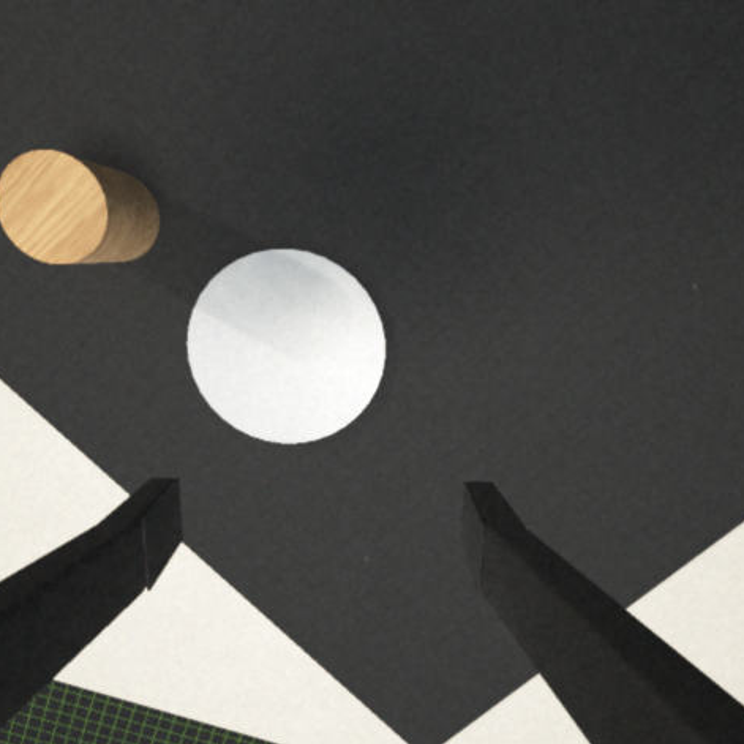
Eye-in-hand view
Q1. Given the gripper's current pointing direction, how far ahead of the fingertips is the coaster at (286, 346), in cm? Format: JSON
A1. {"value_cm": 16.2}

Q2. Given the gripper's current pointing direction, how far ahead of the fingertips is the cylinder, in cm? Format: JSON
A2. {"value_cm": 10.8}

Q3. Given the gripper's current pointing direction, how far ahead of the fingertips is the surface at (386, 367), in cm? Format: JSON
A3. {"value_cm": 16.6}

Q4. Given the gripper's current pointing direction, how far ahead of the fingertips is the surface at (526, 293), in cm? Format: JSON
A4. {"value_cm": 16.6}

Q5. Exercise: find the lateral displacement from the fingertips to the cylinder. Report lengths in cm. Format: JSON Use signs: + is right.
A5. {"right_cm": -10.7}

